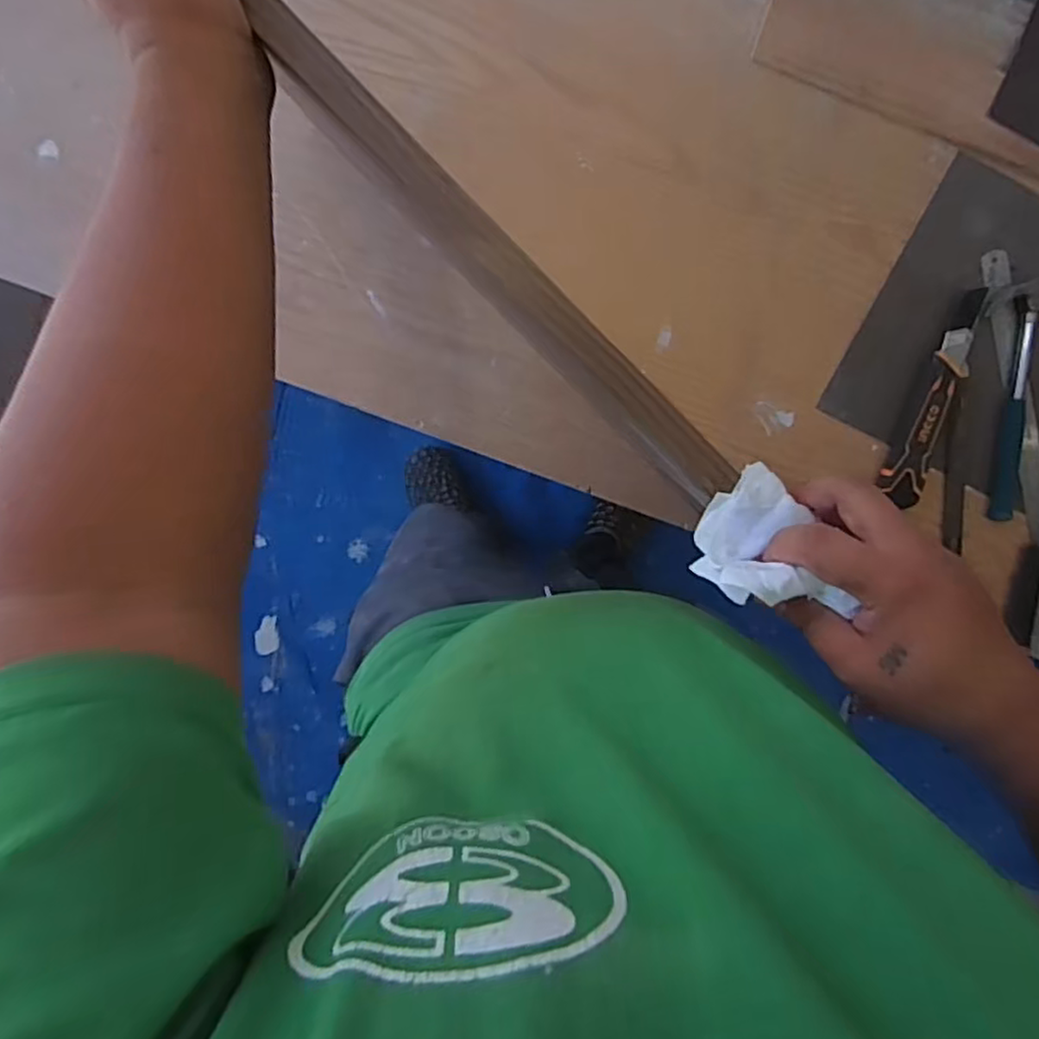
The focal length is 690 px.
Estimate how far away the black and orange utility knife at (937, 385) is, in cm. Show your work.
Edge pixels: (976, 287), (893, 503)
True size across the line of sight ≈ 23.9 cm
Apparent size = √((976 − 893)² + (503 − 287)²) = 231 px
Depth = focal length × true size / apparent size = 690 × 23.9 / 231 = 71.4 cm
